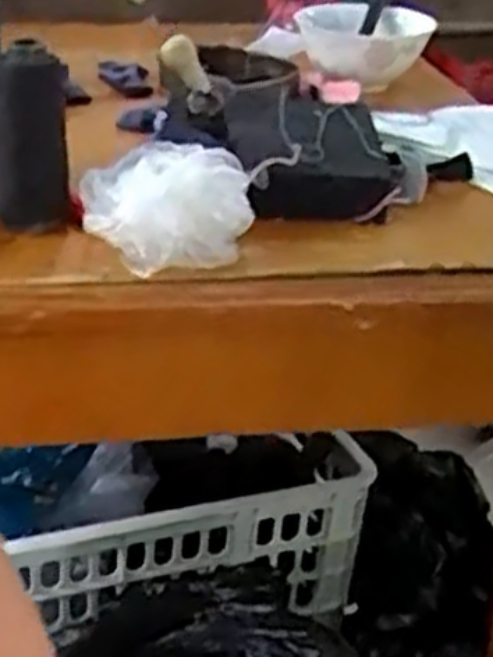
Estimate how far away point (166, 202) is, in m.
0.595
